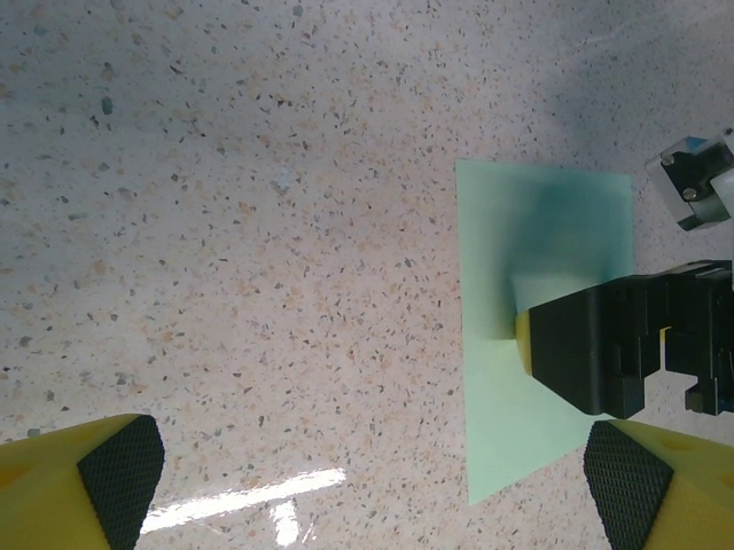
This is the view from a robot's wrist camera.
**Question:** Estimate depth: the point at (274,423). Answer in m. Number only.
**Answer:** 0.180

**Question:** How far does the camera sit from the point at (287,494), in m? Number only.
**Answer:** 0.184

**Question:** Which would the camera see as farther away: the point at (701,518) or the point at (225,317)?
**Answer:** point at (225,317)

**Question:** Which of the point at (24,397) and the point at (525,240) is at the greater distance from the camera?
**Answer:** point at (525,240)

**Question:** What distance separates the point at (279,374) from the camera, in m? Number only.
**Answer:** 0.181

